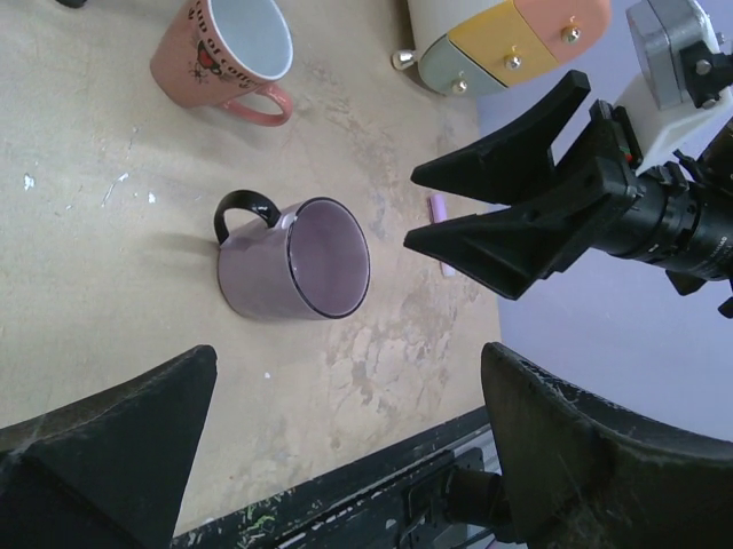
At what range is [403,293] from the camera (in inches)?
21.90

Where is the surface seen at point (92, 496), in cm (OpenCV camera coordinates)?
(-5.2, 4.0, 8.1)

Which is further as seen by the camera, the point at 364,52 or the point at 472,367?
the point at 472,367

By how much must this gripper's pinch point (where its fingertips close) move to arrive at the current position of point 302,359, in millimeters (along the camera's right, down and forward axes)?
(-55, 49, 259)

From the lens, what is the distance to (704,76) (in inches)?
7.58

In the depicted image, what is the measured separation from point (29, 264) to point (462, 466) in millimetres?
539

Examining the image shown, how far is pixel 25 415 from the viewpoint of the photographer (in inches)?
9.41

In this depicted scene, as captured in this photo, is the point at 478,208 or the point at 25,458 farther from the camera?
the point at 478,208

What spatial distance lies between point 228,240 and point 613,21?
0.771 m

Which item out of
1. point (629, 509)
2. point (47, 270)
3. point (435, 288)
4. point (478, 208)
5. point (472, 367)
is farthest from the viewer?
point (478, 208)

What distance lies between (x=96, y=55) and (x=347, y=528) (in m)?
0.437

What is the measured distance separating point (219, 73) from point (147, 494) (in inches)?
10.40

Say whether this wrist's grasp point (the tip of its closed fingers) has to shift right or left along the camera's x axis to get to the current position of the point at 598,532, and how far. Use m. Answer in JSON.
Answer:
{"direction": "right", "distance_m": 0.046}

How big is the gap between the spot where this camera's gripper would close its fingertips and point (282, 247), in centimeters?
15.8

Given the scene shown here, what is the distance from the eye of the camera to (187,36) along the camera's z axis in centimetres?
27.7

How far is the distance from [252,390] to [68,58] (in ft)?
0.855

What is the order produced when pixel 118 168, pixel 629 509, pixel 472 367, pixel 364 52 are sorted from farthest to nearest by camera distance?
1. pixel 472 367
2. pixel 364 52
3. pixel 118 168
4. pixel 629 509

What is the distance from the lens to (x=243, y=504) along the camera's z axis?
0.339 metres

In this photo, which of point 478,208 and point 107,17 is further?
point 478,208

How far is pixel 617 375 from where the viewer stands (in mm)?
717

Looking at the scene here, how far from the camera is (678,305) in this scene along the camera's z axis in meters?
0.673

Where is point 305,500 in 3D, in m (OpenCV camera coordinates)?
(-0.059, 0.196, 0.390)

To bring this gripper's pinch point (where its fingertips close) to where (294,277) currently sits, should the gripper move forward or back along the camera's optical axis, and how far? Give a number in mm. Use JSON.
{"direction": "forward", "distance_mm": 141}

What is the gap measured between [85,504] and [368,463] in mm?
417

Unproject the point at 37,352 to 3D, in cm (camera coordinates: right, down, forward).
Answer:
(-18.7, 4.2, 24.6)

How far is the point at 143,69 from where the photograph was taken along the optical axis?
31.6 cm

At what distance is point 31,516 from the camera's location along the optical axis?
0.067 meters
